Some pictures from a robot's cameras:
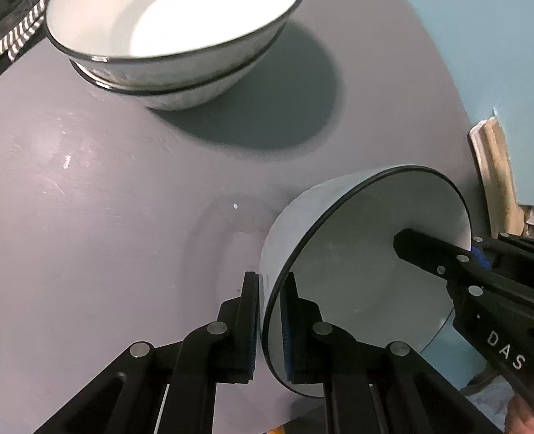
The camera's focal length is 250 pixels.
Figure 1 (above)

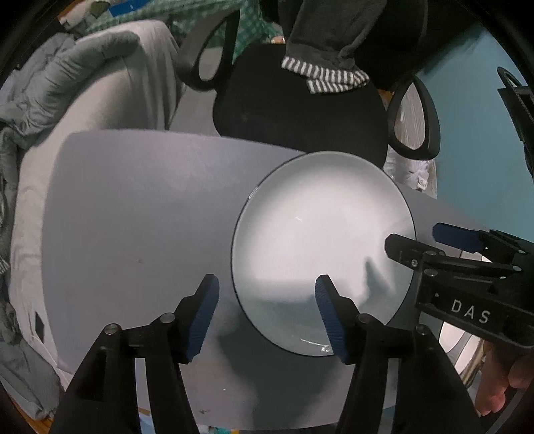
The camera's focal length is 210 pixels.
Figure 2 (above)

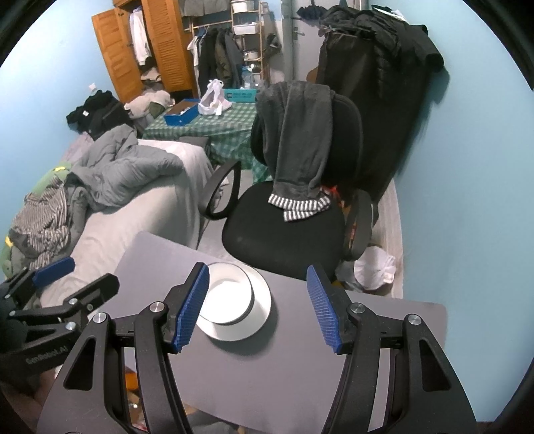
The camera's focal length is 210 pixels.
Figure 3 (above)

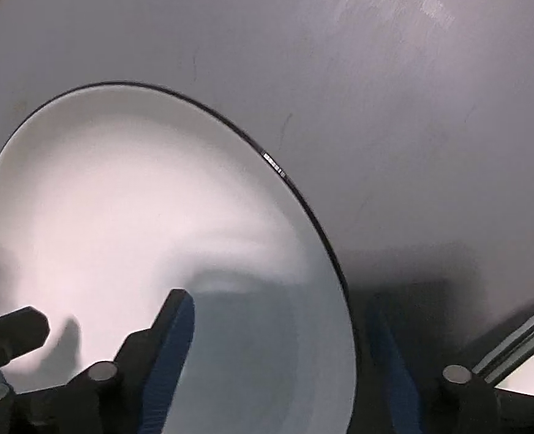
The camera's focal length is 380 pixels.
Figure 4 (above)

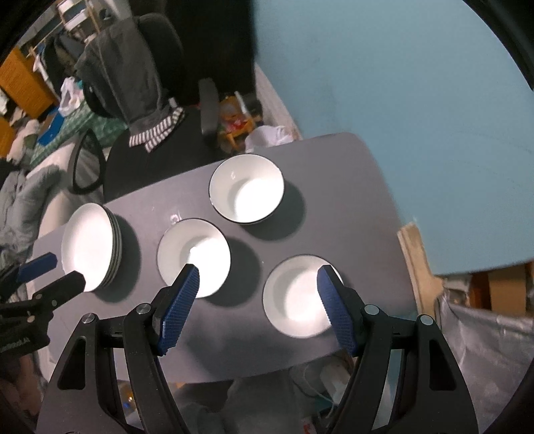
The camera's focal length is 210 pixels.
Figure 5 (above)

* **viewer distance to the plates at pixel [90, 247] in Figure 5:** 31.2 centimetres.
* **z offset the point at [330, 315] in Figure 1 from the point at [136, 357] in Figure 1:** 8.1 centimetres.
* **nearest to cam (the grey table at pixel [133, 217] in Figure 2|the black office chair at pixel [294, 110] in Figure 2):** The grey table.
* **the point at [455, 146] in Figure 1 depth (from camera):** 18.7 centimetres.
